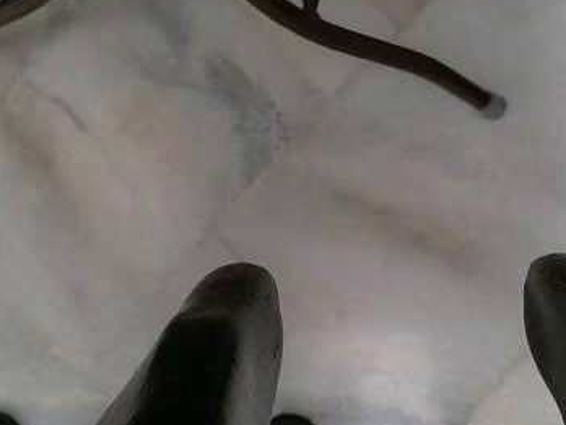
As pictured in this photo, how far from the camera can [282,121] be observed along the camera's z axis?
711 mm

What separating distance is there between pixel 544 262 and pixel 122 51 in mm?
705

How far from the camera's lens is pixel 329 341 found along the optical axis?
0.653 metres

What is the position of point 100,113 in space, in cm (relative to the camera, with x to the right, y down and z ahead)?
(-19.6, -10.6, 72.9)

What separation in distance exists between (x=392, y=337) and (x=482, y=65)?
31.6 cm

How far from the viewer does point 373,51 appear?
0.598 meters

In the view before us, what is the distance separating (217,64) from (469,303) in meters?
0.373

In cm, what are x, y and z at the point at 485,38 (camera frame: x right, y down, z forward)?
(22.8, -19.5, 72.5)

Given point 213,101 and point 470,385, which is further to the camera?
point 213,101

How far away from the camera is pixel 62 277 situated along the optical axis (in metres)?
0.687

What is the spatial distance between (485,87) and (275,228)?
0.279m

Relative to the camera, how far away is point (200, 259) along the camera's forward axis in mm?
682

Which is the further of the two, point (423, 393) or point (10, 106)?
point (10, 106)

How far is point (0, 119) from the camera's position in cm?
73.6

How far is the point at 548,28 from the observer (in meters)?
0.726

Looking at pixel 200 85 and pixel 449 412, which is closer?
pixel 449 412

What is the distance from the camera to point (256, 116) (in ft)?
2.343

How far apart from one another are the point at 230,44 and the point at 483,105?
28.4 cm

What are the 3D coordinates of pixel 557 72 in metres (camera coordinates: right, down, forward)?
(0.306, -0.156, 0.712)

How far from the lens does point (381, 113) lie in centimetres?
70.6

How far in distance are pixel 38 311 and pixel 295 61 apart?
1.233 feet
